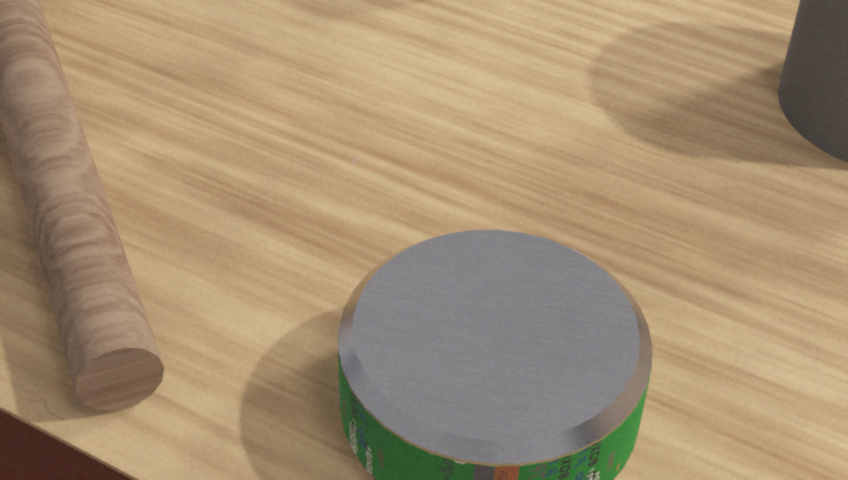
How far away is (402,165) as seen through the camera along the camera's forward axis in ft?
1.50

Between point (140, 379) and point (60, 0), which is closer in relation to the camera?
point (140, 379)

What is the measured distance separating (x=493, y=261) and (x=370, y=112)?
4.88 inches

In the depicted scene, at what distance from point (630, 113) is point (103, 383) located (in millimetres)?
218

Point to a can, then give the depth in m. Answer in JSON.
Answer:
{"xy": [492, 362], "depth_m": 0.347}

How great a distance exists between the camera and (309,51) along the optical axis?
0.51 metres

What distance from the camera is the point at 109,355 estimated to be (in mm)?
361

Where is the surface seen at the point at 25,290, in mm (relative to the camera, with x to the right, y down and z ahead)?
(-124, 16, 411)

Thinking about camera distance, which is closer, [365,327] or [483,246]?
[365,327]

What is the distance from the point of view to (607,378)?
0.34 meters

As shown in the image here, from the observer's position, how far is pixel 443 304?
0.36m

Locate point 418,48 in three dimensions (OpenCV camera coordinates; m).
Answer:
(-0.002, -0.074, 0.510)

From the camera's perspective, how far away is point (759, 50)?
51.3 centimetres

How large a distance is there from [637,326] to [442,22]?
20.4cm

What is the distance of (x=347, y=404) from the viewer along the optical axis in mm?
354

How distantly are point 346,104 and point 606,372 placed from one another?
17.8cm

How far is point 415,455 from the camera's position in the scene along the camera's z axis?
0.34 meters

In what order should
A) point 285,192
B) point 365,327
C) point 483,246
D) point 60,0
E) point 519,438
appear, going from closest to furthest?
point 519,438, point 365,327, point 483,246, point 285,192, point 60,0
